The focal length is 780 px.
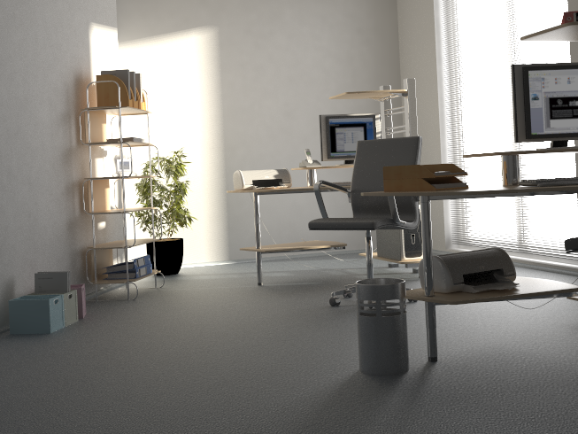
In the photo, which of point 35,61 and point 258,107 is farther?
point 258,107

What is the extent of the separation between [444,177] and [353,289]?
62.2 inches

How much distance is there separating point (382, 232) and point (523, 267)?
1167mm

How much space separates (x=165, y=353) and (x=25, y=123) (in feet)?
6.60

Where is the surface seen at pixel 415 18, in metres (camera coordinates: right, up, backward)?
(1.28, 2.01, -7.82)

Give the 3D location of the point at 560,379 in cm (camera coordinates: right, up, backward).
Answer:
(104, -62, -301)

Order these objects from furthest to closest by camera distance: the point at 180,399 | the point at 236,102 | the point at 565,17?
the point at 236,102 > the point at 565,17 > the point at 180,399

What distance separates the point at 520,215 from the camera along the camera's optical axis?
6.46 metres

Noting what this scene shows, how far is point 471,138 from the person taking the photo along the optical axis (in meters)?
7.32

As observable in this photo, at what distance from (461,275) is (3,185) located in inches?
110

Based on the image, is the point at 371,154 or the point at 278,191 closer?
the point at 371,154

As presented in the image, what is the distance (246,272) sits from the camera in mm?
6946

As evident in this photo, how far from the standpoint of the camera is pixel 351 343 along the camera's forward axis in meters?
3.85

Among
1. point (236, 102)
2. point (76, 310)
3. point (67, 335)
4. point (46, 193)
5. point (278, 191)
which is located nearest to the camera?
point (67, 335)

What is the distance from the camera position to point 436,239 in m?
7.73

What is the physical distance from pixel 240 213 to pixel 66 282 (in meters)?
3.13

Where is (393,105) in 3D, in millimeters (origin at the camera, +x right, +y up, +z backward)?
(1105, 1175, -8226)

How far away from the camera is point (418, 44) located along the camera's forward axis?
781 cm

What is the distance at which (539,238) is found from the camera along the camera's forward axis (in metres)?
6.42

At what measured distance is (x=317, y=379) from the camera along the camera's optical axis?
10.5ft

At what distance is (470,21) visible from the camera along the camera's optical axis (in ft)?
22.9

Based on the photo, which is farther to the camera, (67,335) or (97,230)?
(97,230)

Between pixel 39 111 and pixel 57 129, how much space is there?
0.88 feet
